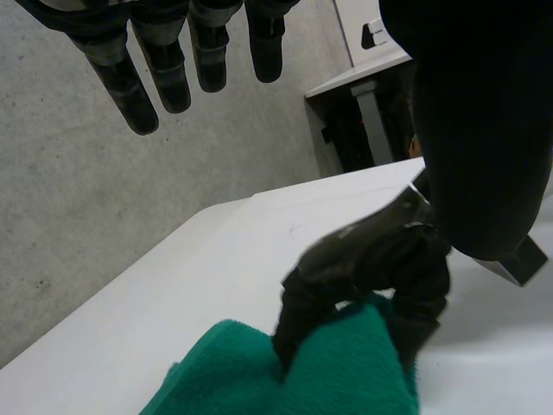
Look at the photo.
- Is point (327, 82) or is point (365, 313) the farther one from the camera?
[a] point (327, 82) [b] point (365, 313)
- [a]
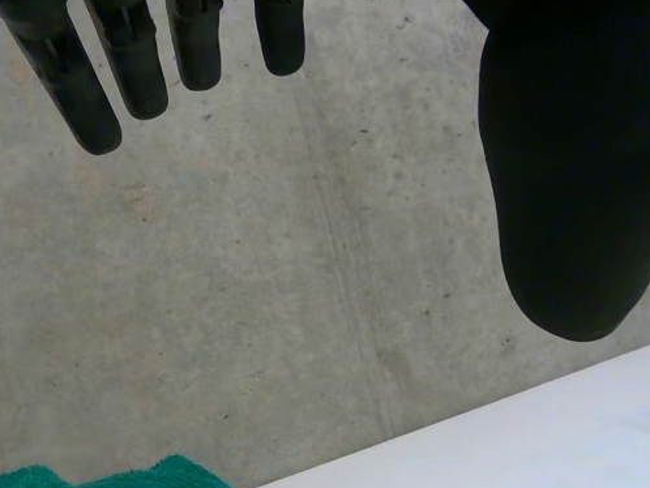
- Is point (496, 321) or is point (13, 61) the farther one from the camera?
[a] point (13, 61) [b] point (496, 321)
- [b]
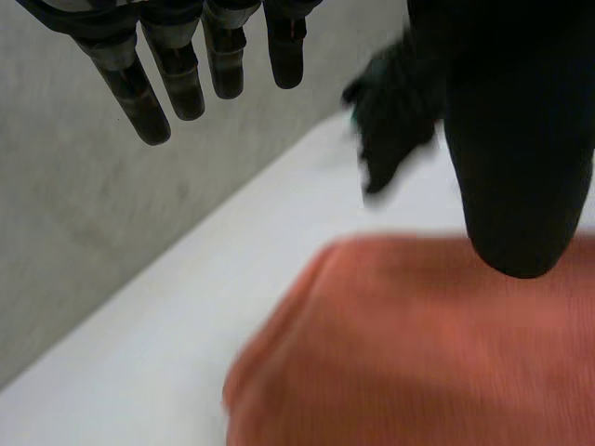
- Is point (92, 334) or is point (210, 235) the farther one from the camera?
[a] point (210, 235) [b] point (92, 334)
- [a]
